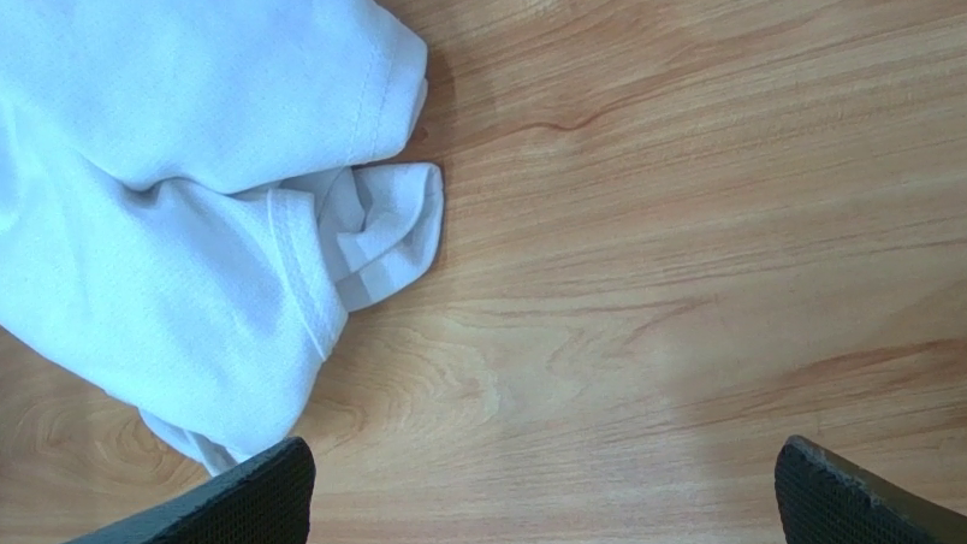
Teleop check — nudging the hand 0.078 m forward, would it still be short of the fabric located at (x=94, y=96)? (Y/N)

Y

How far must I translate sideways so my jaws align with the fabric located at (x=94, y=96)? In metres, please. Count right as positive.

-0.138

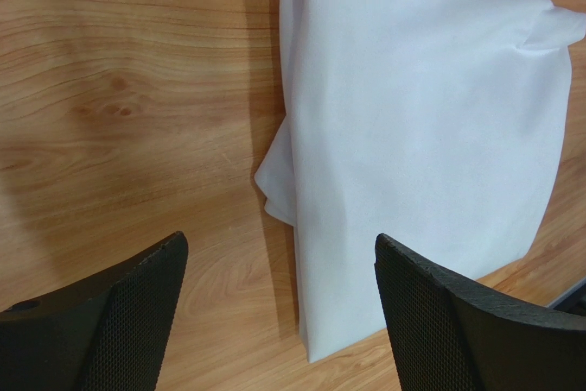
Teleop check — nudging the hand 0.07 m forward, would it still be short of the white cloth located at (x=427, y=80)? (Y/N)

Y

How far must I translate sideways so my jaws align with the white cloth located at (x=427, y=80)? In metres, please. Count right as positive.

0.085

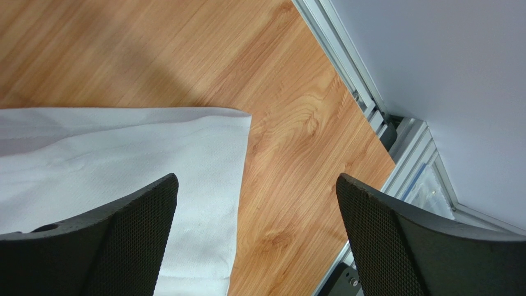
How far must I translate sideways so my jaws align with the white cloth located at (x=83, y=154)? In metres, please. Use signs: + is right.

-0.100

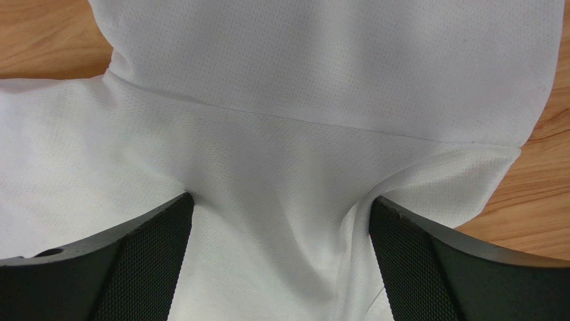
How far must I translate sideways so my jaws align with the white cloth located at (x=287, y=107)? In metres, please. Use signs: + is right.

0.003

